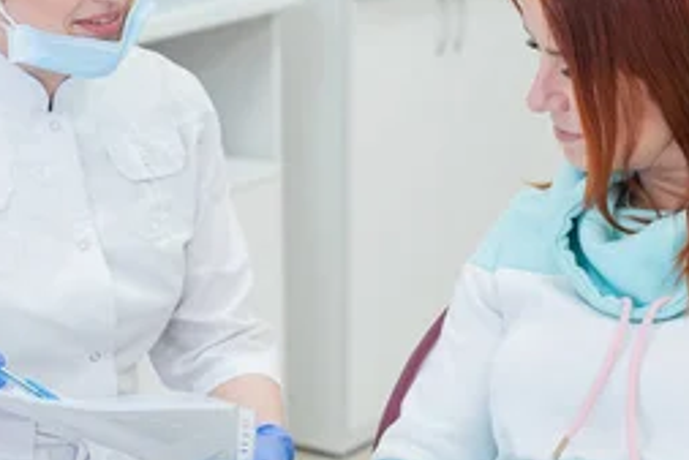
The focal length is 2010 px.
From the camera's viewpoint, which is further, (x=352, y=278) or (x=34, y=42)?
(x=352, y=278)

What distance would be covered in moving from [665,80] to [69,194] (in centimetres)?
59

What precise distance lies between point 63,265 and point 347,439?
6.04 feet

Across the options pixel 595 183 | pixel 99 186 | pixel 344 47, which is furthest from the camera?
pixel 344 47

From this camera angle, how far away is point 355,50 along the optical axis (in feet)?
11.3

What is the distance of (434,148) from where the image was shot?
146 inches

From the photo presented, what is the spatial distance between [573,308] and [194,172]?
481 millimetres

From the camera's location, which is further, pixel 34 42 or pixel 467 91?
pixel 467 91

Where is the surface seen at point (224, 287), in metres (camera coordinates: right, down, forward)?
(-0.12, 0.06, 1.94)

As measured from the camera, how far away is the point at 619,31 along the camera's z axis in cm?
153

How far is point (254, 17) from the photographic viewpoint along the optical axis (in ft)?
10.9

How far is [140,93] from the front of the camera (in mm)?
1921

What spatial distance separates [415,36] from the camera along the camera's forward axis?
11.8ft

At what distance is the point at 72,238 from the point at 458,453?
16.5 inches

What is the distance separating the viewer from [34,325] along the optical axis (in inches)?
70.8

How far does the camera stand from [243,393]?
1.89 meters

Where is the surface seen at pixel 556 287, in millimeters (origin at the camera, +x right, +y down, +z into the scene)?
(168, 45, 1610)

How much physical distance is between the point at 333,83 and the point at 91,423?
6.44 feet

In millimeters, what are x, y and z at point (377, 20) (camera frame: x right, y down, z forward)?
(57, -364, 3482)

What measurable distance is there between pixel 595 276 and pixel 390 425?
0.24 meters

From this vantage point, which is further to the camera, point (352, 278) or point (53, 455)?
point (352, 278)

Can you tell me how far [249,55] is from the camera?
3.36 meters

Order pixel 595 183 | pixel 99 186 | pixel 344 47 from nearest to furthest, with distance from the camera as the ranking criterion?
1. pixel 595 183
2. pixel 99 186
3. pixel 344 47
